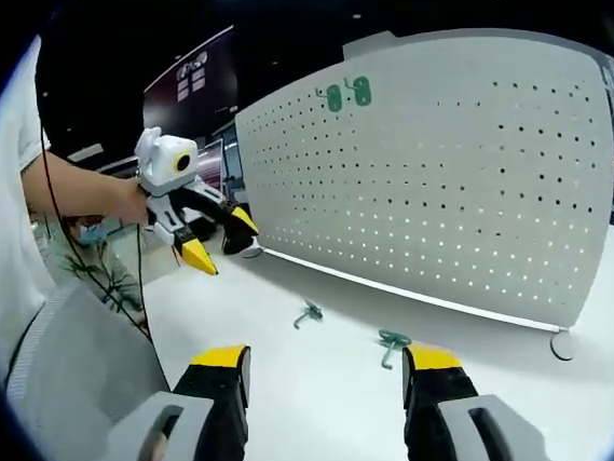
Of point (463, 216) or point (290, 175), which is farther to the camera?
point (290, 175)

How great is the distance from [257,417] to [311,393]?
0.066 m

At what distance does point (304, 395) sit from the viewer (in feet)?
0.650

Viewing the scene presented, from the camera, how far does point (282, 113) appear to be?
15.66 inches

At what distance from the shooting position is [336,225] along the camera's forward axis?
39.5cm

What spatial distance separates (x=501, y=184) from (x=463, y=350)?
0.204 m

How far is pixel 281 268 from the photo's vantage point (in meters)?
0.501

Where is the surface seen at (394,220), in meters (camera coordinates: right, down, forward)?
(0.125, -0.015, 0.311)

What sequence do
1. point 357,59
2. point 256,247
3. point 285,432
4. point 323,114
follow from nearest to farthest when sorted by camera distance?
point 285,432
point 357,59
point 323,114
point 256,247

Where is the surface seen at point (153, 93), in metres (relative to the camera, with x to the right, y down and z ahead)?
(-0.701, -0.624, 0.716)

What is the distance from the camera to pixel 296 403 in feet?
0.621

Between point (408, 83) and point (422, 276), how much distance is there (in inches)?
10.70

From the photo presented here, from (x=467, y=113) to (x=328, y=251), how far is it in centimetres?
33.1

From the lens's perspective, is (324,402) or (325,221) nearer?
(324,402)

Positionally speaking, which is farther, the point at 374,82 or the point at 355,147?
the point at 355,147

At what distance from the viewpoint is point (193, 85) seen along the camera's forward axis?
0.639 meters

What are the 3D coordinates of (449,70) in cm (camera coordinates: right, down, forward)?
(16.1, -19.2, 17.9)

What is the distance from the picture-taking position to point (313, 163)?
0.385 meters

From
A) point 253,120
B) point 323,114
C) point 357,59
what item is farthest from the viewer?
point 253,120

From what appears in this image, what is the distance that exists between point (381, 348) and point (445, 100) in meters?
0.313

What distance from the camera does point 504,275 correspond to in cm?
20.7

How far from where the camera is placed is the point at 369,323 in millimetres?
293

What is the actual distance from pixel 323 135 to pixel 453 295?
1.049ft
